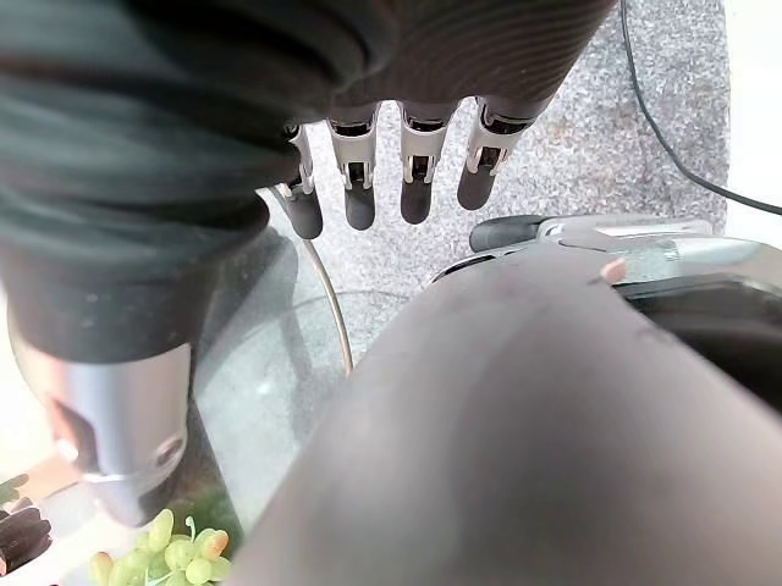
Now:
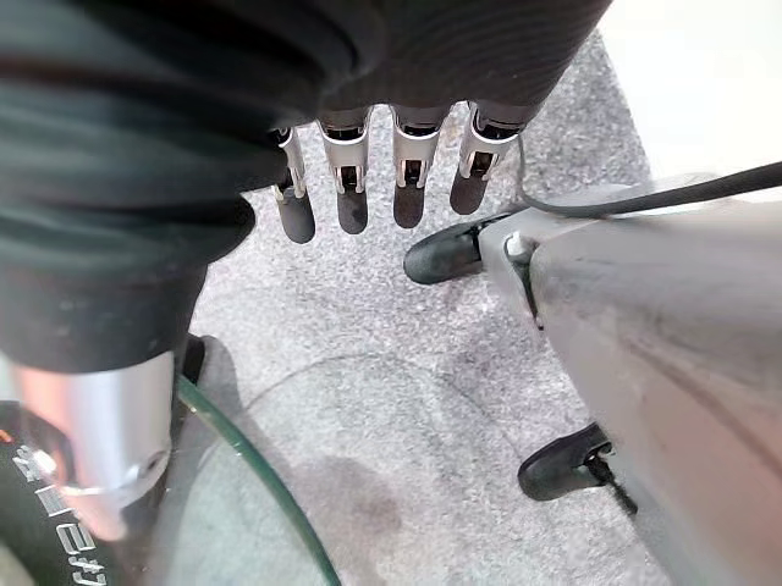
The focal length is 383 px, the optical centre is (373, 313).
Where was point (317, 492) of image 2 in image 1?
[325, 396]
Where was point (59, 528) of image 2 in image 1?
hidden
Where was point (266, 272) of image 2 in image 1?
hidden
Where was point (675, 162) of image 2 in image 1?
[747, 228]
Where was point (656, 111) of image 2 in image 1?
[749, 177]
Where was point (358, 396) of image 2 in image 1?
[389, 330]
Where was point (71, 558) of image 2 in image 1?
hidden
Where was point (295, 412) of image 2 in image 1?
[332, 323]
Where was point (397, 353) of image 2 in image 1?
hidden
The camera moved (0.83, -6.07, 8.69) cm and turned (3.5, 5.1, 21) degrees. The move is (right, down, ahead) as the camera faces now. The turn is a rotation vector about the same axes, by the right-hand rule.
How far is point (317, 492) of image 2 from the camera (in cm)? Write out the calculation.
Match in image 1: (325, 396)
Lens distortion: small
With the camera's turn undone = (325, 396) rotated by (-3.5, -5.1, -21) degrees = (328, 440)
Shift in y = 440 - 492 = -52 px
Pixels from centre = 440 - 313 = 127 px
Depth = (focal length * move down - pixels from centre * move ahead) / shift = (383 * (-6.07) - 127 * 8.69) / (-52) = (-2324.81 - 1103.63) / (-52) = -3428.44 / (-52) = 65.9 cm
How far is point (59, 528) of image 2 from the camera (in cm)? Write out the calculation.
Match in image 1: hidden, so can't triangulate
Depth: about 25.3 cm
